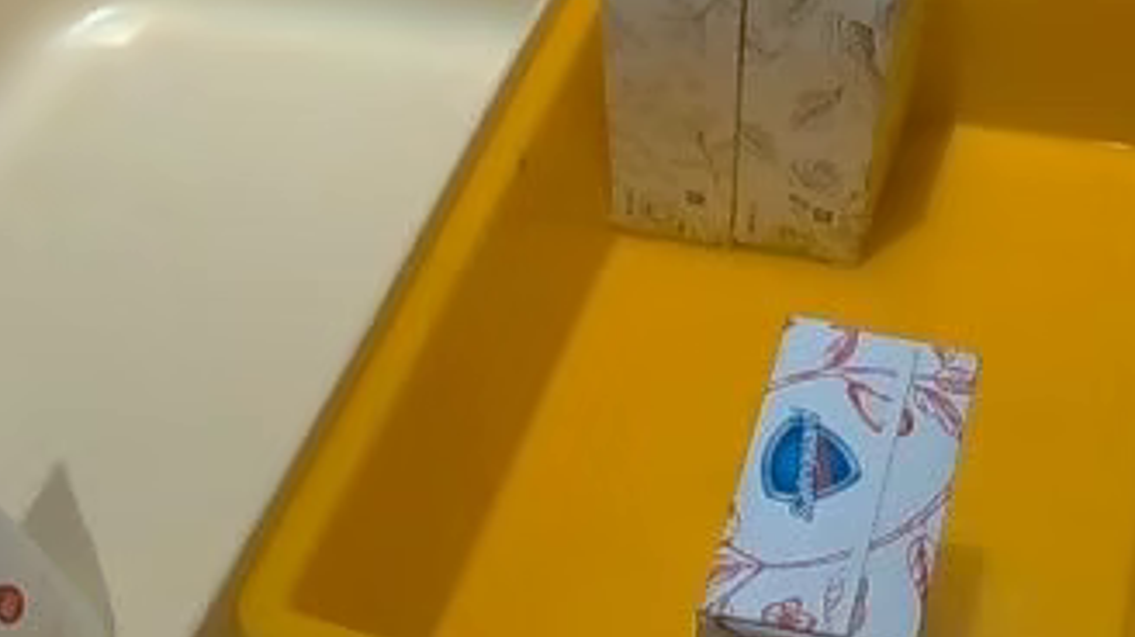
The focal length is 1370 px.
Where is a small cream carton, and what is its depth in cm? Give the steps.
Pixel: (807, 617)
Opposite edges: (732, 510), (933, 563)
Apparent span = √((933 - 732)² + (563 - 510)²) = 208 px
True span ≈ 3.3 cm
Distance from the camera = focal length × true span / apparent span = 1370 × 3.3 / 208 = 21.7 cm
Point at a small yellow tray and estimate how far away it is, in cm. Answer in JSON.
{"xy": [500, 507], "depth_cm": 35.1}
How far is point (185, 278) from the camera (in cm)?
42.0
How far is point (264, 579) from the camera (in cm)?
26.9
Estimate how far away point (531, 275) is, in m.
0.34
